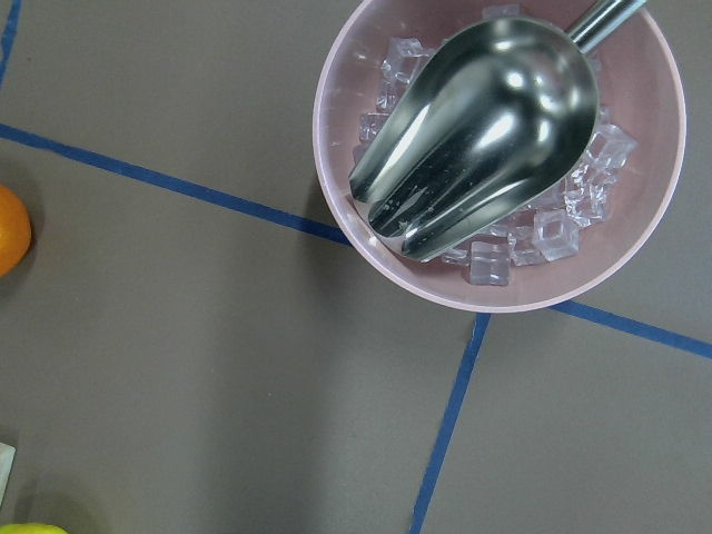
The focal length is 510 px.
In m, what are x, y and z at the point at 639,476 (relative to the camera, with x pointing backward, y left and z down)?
(-0.376, -0.206, 0.155)

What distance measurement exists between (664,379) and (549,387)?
0.273 feet

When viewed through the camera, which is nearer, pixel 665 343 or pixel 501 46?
pixel 501 46

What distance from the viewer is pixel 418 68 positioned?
330 millimetres

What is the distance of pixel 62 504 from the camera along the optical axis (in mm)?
395

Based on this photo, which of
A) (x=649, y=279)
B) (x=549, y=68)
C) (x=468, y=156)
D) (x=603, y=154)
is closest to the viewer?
(x=549, y=68)

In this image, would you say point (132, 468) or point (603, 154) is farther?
point (132, 468)

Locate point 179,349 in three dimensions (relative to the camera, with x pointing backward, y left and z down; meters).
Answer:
(-0.388, 0.134, 0.064)

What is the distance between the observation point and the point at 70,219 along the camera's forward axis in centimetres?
38.9

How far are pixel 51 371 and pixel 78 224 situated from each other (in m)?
0.114

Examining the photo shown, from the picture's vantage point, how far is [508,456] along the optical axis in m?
0.379

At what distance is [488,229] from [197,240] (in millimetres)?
211

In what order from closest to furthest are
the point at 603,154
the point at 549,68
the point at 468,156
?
the point at 549,68 → the point at 468,156 → the point at 603,154

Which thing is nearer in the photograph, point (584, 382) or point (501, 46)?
point (501, 46)

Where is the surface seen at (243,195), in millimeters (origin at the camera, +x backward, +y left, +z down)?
(-383, 85, -52)

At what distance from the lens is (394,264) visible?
1.002 feet

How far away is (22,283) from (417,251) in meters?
0.303

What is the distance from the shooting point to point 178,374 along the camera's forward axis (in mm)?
389

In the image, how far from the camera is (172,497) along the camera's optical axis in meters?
0.391

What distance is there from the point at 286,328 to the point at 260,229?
0.250 feet

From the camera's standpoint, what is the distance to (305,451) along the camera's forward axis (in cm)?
38.6

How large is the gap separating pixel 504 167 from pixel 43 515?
423 mm

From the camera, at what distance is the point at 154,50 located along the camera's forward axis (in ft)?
1.254
